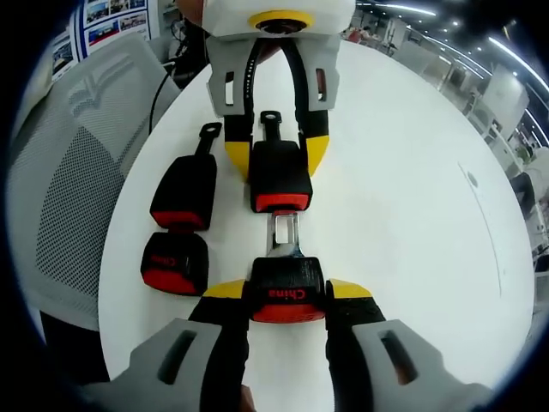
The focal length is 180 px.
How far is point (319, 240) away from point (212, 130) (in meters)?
0.186

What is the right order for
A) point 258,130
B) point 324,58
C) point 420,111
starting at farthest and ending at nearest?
1. point 420,111
2. point 258,130
3. point 324,58

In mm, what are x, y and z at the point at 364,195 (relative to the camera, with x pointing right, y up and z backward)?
(95, 13, -187)

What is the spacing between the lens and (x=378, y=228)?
166 mm

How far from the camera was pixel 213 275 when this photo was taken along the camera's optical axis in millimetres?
132

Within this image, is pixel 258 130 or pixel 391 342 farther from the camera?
pixel 258 130

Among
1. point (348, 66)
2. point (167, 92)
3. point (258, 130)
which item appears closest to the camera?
point (258, 130)

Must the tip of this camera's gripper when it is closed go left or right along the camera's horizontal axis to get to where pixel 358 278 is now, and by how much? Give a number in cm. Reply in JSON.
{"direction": "right", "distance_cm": 6.4}

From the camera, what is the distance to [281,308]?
10.6cm

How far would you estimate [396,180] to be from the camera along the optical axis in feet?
0.668

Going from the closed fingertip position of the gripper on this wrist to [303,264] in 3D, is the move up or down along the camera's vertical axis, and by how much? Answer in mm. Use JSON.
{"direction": "up", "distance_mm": 21}

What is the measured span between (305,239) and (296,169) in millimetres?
61

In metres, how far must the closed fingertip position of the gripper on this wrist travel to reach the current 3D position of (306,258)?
0.029

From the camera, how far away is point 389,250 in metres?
0.154

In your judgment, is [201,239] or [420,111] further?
[420,111]

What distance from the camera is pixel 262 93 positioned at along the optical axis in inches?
11.38

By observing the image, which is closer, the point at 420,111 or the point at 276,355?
the point at 276,355

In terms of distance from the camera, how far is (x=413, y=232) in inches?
6.55

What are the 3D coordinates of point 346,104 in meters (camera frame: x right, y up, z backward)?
(0.121, 0.186, -0.278)

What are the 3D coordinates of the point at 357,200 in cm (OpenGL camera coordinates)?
(8.3, 0.7, -18.2)

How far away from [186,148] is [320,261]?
0.673 feet

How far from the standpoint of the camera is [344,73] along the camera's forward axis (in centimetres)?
35.9

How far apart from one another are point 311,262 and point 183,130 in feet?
0.810

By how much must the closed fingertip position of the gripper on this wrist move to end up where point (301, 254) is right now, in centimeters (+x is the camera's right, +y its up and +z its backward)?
(1.3, 2.4, -1.5)

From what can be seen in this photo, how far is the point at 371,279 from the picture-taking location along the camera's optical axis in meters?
0.139

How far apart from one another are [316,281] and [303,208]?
65 mm

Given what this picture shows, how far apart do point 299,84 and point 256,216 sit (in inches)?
4.68
